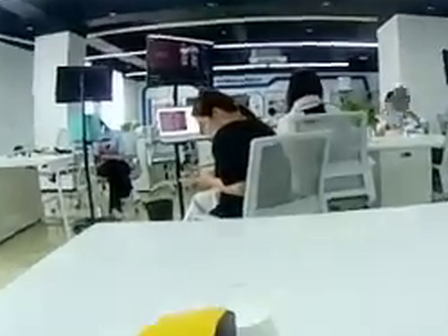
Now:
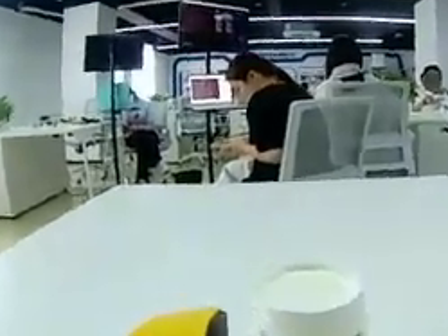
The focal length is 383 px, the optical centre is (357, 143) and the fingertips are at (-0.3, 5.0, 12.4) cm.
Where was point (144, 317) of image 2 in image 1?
[149, 321]
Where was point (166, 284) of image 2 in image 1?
[149, 312]
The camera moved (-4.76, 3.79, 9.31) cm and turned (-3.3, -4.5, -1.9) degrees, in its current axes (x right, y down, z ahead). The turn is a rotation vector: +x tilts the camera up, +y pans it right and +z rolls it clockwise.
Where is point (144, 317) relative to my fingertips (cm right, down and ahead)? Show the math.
Match in image 1: (149, 321)
Lens distortion: too large to triangulate
Depth by eye ≈ 24.9 cm
Right of the camera ≈ -17.0 cm
Down from the camera ≈ 13.9 cm
Offset = (right, down, depth) − fingertips = (-17.0, 13.9, 24.9) − (-0.3, 5.0, 12.4) = (-16.7, 8.9, 12.5) cm
If I closed now, would that point be between the fingertips? no
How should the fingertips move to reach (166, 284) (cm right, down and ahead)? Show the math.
Match in image 1: (149, 312)
Lens distortion: too large to triangulate
Depth by eye ≈ 30.9 cm
Right of the camera ≈ -17.9 cm
Down from the camera ≈ 13.3 cm
Offset = (right, down, depth) − fingertips = (-17.9, 13.3, 30.9) − (-0.3, 5.0, 12.4) = (-17.6, 8.3, 18.5) cm
If I closed now, would that point be between the fingertips? no
